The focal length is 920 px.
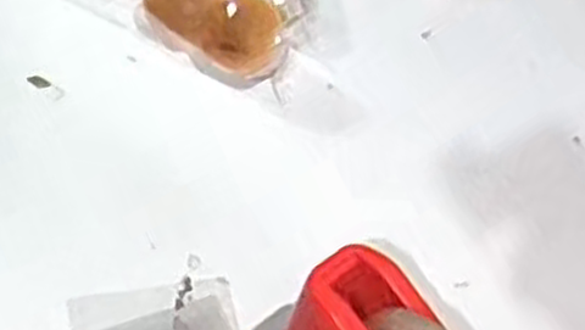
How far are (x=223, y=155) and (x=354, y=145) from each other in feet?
0.357

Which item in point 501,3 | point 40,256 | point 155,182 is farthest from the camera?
point 501,3

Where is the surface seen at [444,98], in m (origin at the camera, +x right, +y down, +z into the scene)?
(0.135, -0.060, 0.837)

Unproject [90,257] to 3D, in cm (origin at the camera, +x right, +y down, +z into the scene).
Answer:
(-14.6, 6.7, 66.4)

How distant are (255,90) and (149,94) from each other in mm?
93

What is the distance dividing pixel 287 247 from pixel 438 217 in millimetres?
128

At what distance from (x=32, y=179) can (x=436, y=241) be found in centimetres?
31.5

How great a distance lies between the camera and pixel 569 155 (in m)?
0.813

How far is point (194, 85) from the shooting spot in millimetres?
801

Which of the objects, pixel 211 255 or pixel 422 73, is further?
pixel 422 73

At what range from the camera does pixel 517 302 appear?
695mm

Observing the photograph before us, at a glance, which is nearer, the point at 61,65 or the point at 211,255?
the point at 211,255

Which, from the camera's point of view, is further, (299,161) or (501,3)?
(501,3)

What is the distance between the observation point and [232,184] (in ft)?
2.406

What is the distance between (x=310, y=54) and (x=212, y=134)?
13.8 centimetres

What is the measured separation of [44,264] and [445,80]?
41.0cm

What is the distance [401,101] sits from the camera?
0.817 meters

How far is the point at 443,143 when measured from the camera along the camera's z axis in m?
0.789

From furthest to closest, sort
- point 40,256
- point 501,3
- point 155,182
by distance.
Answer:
point 501,3 → point 155,182 → point 40,256

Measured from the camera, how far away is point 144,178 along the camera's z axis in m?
0.726

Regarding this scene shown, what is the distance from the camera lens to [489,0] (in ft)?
3.191

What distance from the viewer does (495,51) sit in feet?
2.982

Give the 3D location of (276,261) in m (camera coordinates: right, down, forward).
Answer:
(-0.012, 0.070, 0.677)
